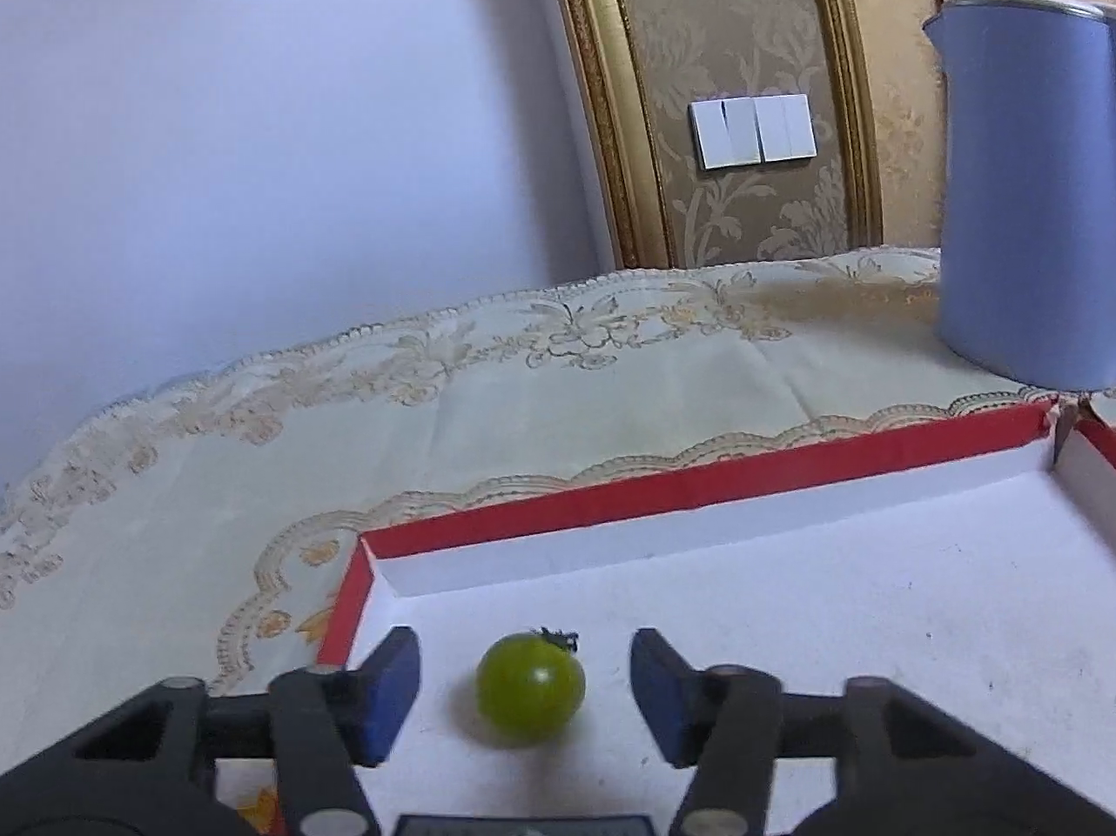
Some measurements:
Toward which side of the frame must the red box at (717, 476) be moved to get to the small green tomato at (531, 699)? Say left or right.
left

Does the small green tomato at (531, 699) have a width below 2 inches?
yes

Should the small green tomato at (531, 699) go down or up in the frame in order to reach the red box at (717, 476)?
up

